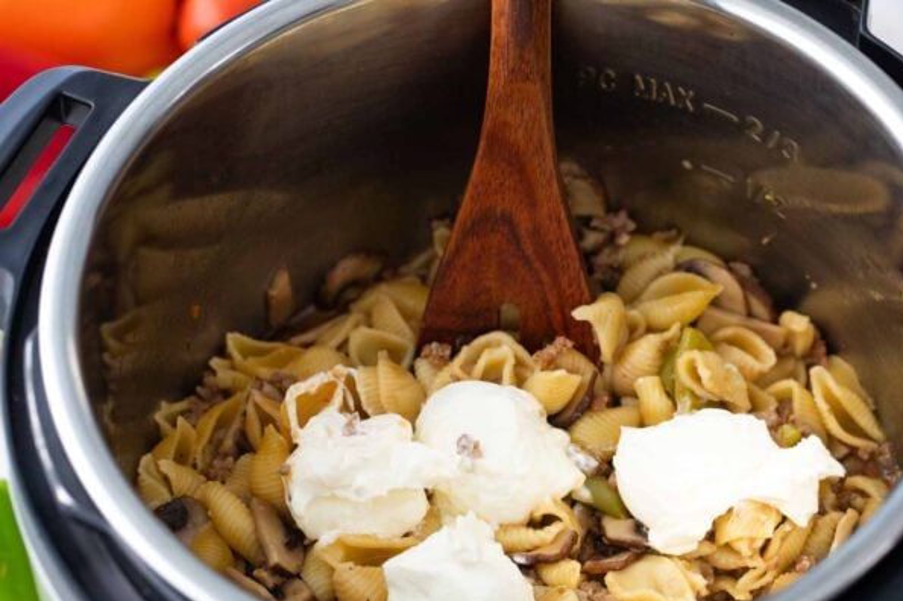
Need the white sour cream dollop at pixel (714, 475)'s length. 62 mm.
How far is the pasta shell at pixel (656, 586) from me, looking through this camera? 591 mm.
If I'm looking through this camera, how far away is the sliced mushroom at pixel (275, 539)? 604 mm.
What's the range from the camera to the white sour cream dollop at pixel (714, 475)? 596 mm.
